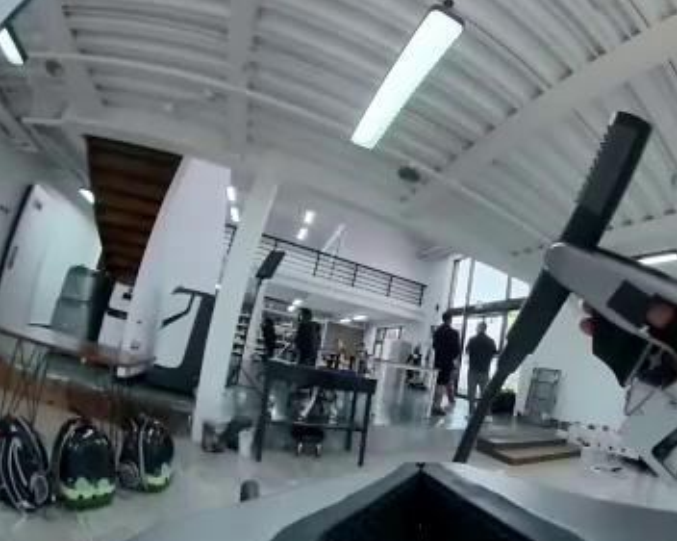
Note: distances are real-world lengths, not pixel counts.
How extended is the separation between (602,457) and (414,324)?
13.177ft

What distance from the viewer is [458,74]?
1.698 metres

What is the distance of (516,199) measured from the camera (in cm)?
267.2

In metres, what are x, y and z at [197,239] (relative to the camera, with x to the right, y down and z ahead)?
(-1.890, -0.440, 3.941)

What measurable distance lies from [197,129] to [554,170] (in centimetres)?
344.4

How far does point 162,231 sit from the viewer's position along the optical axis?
2920 mm

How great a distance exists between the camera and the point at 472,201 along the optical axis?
3005 millimetres

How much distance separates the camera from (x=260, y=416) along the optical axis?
2.337 m

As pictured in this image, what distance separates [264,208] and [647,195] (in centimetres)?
369.4

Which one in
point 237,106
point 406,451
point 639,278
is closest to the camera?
point 639,278

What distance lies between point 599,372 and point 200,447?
18.476ft

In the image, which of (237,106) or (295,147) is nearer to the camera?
(237,106)

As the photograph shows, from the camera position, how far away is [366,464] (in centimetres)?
242.8

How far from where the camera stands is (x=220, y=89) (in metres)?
2.423

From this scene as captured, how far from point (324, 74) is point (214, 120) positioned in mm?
1358

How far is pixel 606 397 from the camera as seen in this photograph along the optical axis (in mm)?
3049

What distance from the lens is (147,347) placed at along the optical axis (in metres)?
2.842

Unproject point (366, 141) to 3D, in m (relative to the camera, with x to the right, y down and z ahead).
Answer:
(0.177, -0.969, 2.154)

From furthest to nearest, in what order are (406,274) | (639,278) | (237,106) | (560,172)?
(406,274)
(237,106)
(560,172)
(639,278)

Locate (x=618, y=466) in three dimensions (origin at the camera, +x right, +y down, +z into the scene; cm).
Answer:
(378.0, 266.4, 221.2)

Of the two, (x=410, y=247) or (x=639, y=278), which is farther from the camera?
(x=410, y=247)

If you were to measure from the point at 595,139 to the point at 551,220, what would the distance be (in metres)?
1.305

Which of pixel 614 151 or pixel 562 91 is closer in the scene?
pixel 614 151
